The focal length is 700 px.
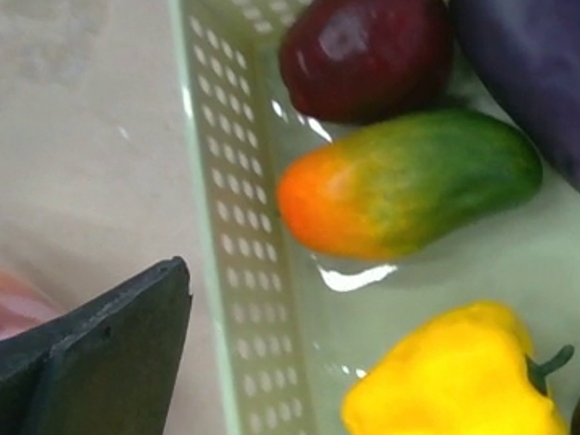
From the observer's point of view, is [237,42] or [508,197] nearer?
[508,197]

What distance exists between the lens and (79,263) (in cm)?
41.3

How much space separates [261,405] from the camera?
0.304 m

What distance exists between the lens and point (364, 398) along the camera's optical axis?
29.5cm

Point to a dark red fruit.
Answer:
(364, 42)

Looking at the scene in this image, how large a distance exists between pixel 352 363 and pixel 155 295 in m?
0.235

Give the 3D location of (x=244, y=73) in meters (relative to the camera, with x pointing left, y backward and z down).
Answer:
(0.023, -0.374, -0.077)

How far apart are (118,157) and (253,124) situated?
9.0cm

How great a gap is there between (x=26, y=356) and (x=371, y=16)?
23.9cm

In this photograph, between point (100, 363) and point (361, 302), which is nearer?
point (100, 363)

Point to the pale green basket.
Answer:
(224, 168)

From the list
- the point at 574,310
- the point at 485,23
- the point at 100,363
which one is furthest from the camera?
the point at 574,310

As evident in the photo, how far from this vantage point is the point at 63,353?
0.334 ft

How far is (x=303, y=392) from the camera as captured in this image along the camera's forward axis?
13.87 inches

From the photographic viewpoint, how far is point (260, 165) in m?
0.365

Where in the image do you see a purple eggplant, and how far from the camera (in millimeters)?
[555, 55], 276 millimeters

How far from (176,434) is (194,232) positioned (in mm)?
104

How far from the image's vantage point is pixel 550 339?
322 mm

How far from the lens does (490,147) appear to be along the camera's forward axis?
0.298 metres

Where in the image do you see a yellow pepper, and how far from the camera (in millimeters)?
(450, 397), 268 millimeters

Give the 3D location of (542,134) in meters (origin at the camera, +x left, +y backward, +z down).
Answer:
(-0.110, -0.293, -0.036)

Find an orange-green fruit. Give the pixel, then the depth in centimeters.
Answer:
(410, 181), 30.0 centimeters
